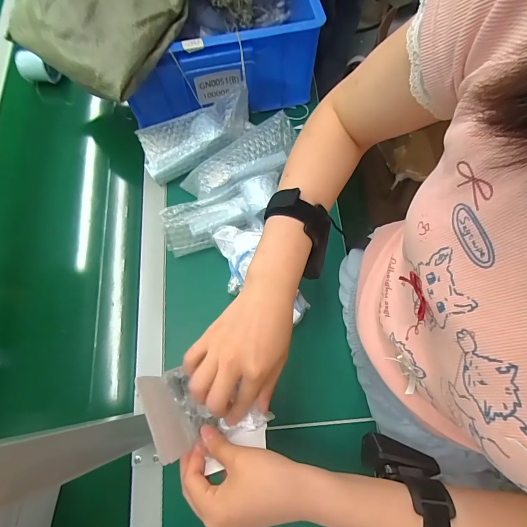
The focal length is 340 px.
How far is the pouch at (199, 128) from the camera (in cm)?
57.8
